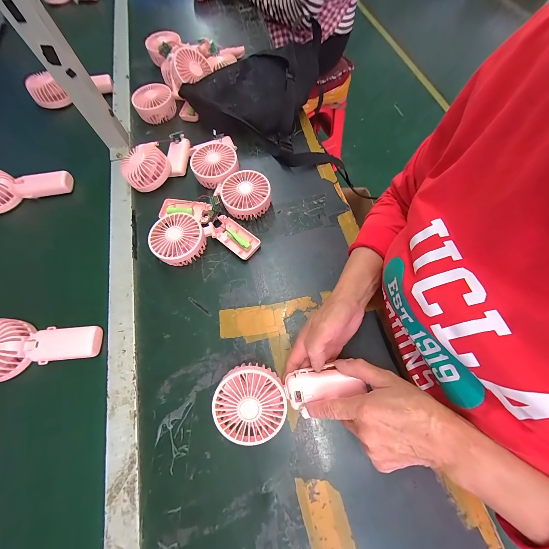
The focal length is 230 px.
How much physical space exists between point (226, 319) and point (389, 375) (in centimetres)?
23.4

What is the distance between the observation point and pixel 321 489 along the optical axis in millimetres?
284

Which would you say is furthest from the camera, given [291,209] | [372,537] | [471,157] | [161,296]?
[291,209]

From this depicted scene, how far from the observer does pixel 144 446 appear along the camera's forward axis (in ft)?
1.005

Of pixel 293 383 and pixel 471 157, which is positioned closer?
pixel 471 157

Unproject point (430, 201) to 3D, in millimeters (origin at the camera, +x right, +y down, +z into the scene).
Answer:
(151, -71, 225)

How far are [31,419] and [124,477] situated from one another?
245 millimetres

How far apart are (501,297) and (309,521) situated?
31.8 cm

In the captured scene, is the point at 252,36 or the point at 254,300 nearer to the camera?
the point at 254,300

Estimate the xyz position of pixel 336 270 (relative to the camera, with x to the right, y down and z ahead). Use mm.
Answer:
(103, -7, 389)

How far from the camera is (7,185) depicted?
16.91 inches

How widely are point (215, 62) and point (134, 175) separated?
35.6 cm

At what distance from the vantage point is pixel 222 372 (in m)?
0.338

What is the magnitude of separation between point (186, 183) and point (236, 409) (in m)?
0.426

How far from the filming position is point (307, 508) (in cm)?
27.8

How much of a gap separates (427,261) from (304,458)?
0.280m

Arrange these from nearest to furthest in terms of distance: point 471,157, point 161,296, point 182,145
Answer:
1. point 471,157
2. point 161,296
3. point 182,145

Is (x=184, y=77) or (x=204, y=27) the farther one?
(x=204, y=27)

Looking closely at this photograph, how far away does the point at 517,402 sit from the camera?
0.532 ft

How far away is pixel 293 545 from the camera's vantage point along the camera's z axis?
10.45 inches

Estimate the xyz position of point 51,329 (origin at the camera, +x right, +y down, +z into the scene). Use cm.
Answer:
(-33.4, 8.2, 34.7)

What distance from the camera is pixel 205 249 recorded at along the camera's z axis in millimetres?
409

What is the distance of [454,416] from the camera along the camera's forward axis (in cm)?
21.2
